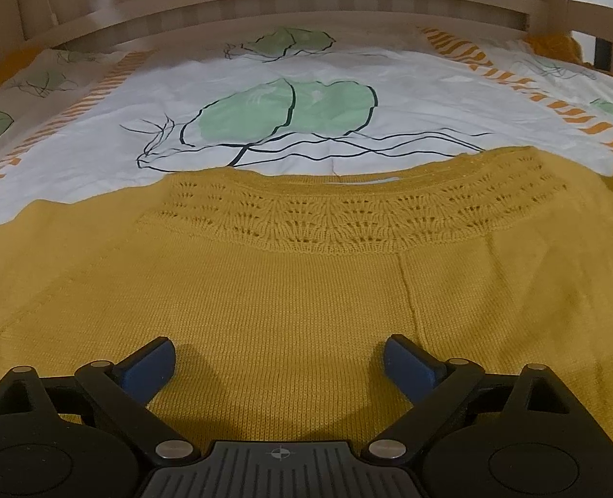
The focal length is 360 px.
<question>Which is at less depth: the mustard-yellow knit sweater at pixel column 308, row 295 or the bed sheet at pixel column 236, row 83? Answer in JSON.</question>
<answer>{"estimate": "mustard-yellow knit sweater"}</answer>
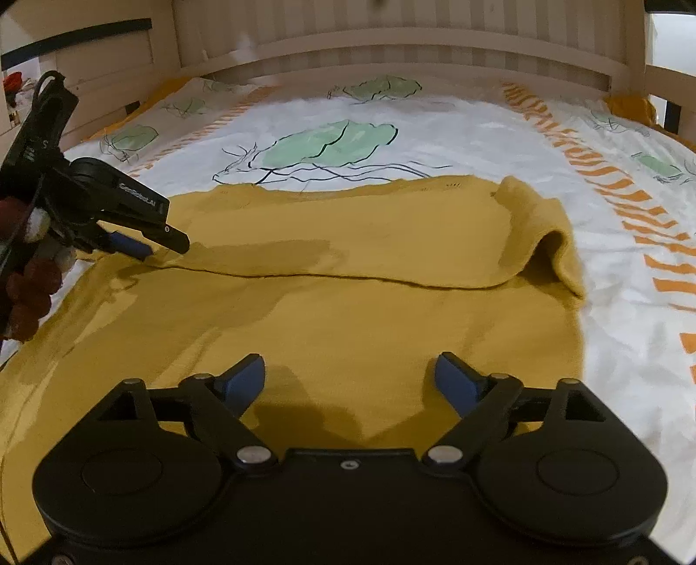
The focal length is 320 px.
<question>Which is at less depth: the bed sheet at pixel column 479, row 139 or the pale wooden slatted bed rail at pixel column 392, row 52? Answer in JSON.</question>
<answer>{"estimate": "bed sheet"}</answer>
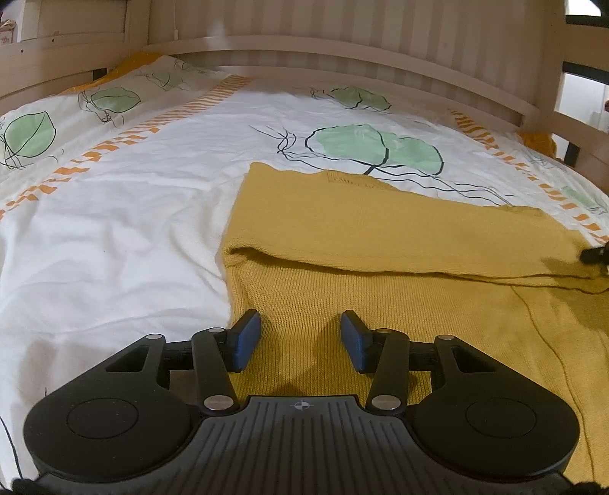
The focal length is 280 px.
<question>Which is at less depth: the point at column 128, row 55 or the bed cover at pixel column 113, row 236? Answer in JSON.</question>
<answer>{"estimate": "bed cover at pixel column 113, row 236"}</answer>
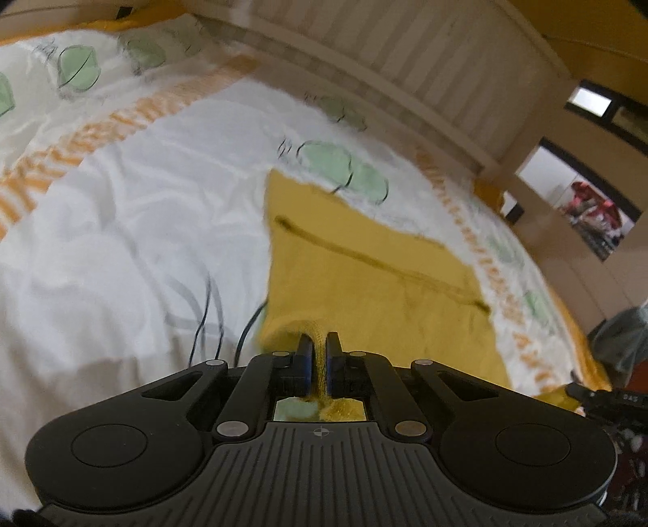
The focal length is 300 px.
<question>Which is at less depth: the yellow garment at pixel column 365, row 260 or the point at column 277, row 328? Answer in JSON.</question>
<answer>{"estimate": "point at column 277, row 328"}</answer>
